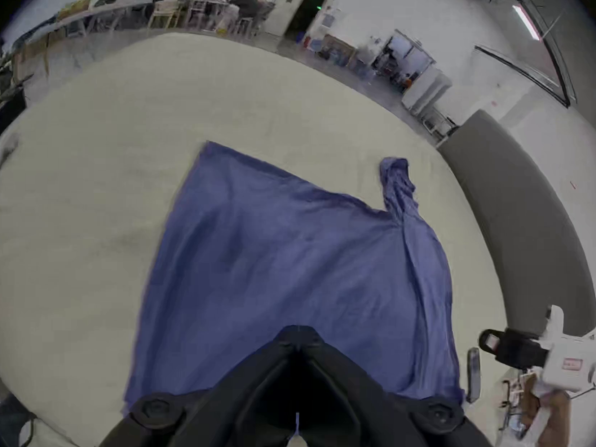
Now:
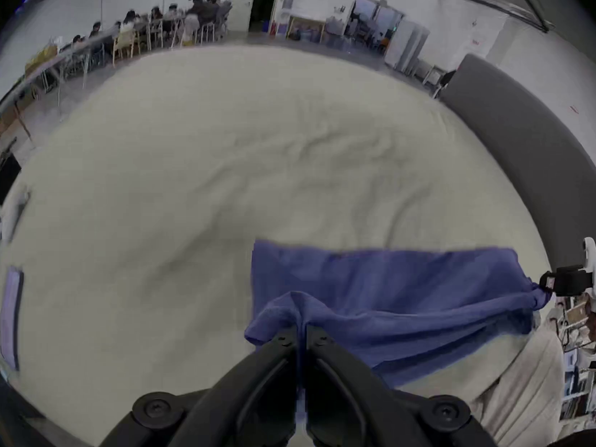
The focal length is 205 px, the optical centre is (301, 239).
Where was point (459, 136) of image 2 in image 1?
[444, 189]
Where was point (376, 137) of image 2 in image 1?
[344, 171]
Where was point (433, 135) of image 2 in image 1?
[414, 181]
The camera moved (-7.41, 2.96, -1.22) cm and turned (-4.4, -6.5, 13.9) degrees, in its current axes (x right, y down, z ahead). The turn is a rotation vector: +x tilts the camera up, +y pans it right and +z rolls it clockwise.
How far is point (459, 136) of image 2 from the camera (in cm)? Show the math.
Match in image 1: (444, 189)
Lens distortion: too large to triangulate
Depth ≈ 66.9 cm
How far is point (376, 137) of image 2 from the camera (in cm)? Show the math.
Match in image 1: (344, 171)
Lens distortion: too large to triangulate
Depth ≈ 41.0 cm
